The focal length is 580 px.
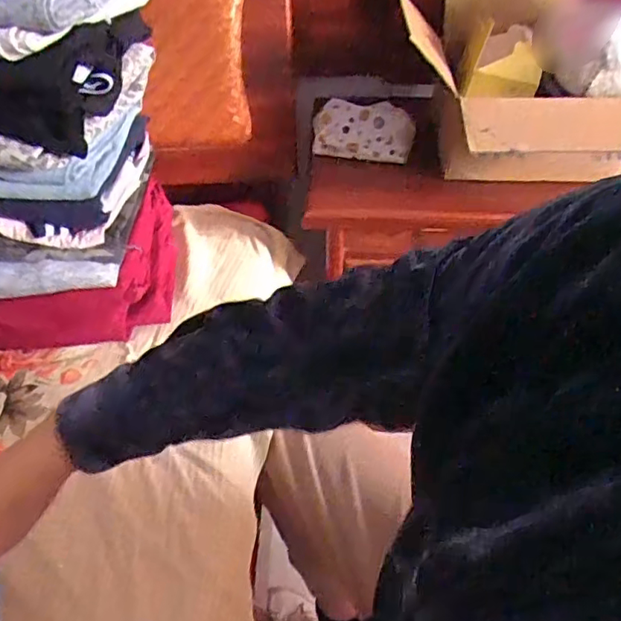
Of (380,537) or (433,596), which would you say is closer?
(433,596)

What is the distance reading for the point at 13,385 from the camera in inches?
25.38

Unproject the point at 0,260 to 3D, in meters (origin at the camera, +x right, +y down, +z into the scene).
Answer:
(-0.335, -0.054, 0.623)

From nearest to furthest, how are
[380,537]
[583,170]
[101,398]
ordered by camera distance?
[101,398] → [380,537] → [583,170]

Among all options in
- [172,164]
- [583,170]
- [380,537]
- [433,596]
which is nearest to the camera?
[433,596]

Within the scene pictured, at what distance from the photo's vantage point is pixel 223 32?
2.223ft

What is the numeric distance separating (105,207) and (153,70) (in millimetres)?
225

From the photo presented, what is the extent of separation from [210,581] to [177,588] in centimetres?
2.9

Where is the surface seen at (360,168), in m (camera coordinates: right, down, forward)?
(0.065, -0.182, 0.739)

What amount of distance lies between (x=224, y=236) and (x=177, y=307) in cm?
14.0

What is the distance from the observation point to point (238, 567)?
0.524m

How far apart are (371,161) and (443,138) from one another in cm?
9.3

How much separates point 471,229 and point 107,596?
56.1 cm

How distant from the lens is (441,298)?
0.989 ft

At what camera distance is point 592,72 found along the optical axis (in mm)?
662

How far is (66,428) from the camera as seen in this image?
415 mm

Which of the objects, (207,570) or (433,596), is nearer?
(433,596)

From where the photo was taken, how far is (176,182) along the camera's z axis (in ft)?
2.779

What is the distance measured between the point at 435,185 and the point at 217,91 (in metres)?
0.302

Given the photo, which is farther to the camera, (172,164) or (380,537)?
(172,164)

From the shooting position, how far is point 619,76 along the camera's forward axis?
0.674 m

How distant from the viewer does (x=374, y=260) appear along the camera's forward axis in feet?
2.589

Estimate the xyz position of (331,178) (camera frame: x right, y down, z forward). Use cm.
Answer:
(2.7, -16.9, 73.6)
